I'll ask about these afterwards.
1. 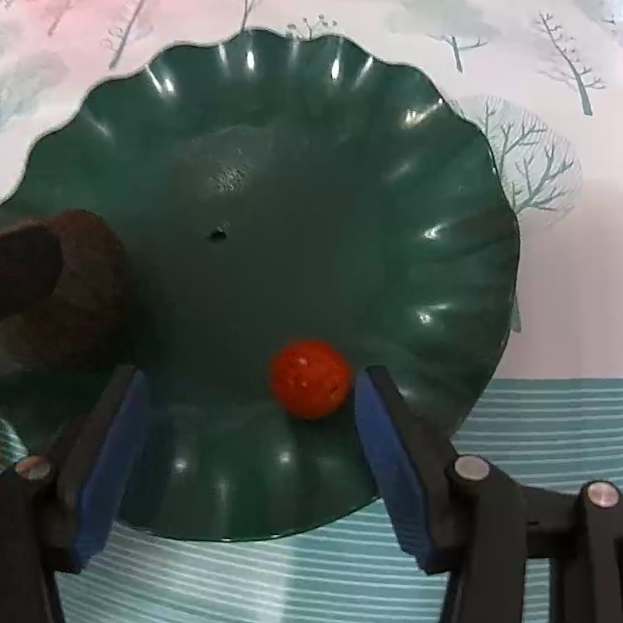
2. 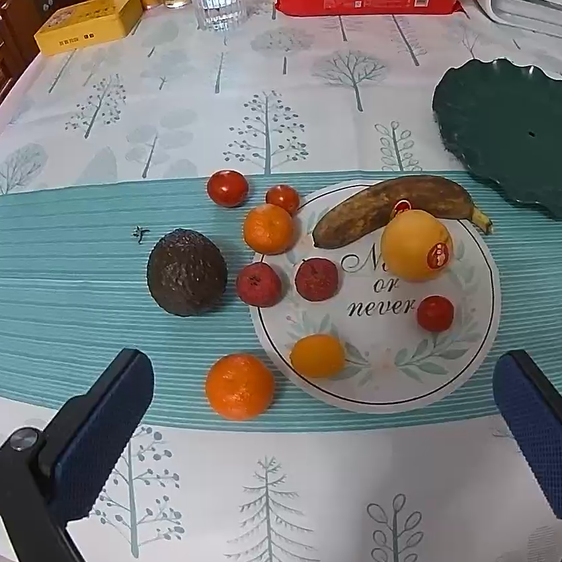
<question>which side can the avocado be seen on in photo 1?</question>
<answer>left</answer>
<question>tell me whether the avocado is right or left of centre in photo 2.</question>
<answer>left</answer>
